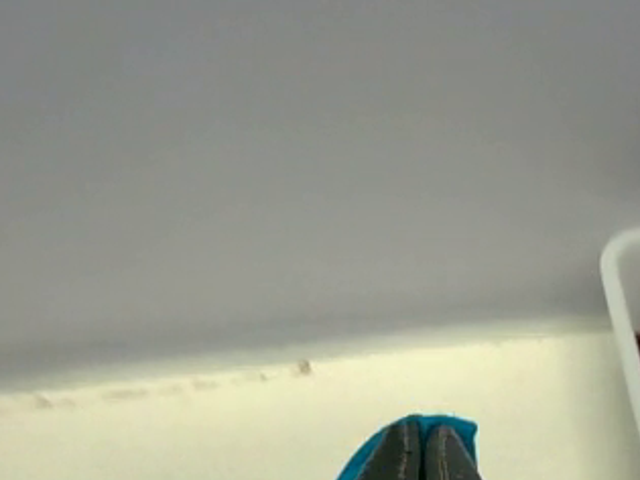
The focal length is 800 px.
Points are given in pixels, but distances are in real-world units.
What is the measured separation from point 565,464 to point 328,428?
196mm

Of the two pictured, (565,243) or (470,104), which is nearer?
(470,104)

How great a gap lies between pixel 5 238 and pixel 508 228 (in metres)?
0.375

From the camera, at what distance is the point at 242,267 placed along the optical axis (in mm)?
648

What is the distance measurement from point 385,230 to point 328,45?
167mm

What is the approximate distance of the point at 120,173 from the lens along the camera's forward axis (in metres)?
0.575

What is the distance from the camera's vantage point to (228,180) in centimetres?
57.9

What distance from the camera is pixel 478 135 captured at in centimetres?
54.5

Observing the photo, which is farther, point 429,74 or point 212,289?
point 212,289

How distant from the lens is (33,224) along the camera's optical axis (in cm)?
61.3

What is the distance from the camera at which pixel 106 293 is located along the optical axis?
2.208 ft

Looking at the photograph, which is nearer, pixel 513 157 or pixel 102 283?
pixel 513 157

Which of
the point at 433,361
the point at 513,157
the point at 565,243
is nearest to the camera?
the point at 513,157

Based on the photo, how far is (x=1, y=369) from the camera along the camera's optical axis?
0.742m

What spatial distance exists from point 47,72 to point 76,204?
0.112 metres

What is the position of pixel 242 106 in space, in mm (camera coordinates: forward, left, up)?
(531, 47, 82)

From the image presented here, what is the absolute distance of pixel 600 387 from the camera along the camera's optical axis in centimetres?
63.4

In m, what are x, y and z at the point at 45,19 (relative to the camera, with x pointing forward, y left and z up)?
(0.489, 0.150, 0.121)

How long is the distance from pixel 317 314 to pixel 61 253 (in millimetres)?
206

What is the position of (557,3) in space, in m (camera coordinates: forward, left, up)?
(0.471, -0.139, 0.137)

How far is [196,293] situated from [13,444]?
20.4 centimetres

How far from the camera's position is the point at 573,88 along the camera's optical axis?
516mm

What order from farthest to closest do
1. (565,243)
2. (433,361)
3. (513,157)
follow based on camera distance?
(433,361) > (565,243) > (513,157)
